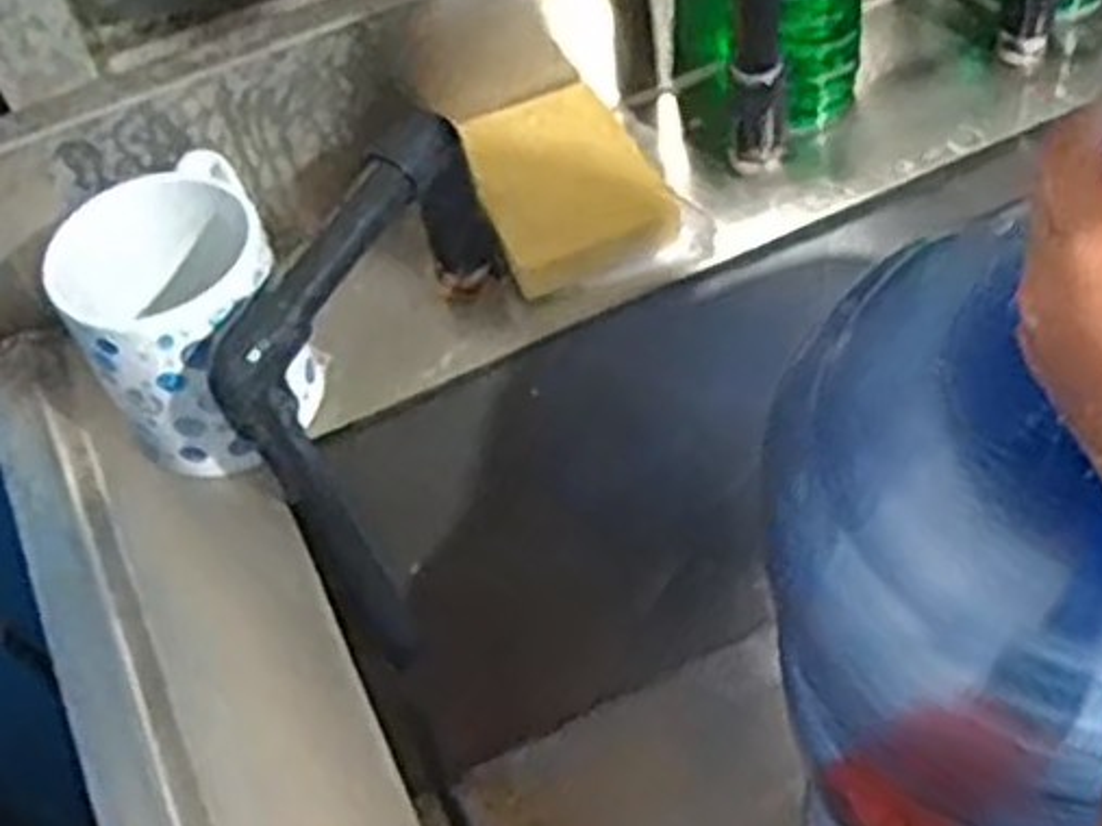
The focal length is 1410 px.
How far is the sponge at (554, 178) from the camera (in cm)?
63.8
